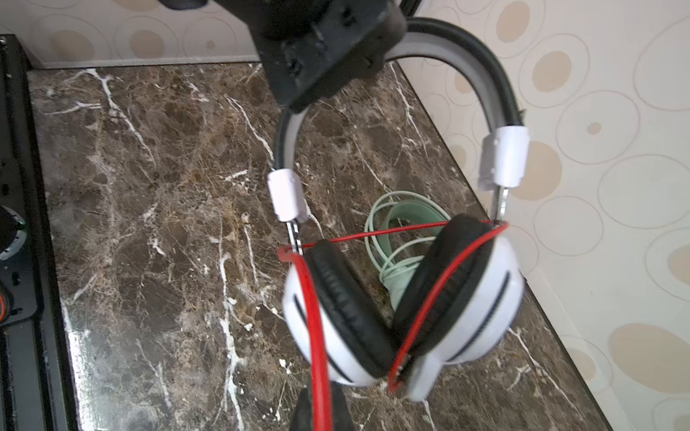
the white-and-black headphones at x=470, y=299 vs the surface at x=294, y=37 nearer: the surface at x=294, y=37
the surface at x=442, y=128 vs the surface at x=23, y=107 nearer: the surface at x=23, y=107
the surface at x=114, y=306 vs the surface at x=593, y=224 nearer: the surface at x=114, y=306
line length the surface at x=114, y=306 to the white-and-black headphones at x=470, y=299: 39 cm
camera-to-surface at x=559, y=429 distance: 49 cm
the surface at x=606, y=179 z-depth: 51 cm
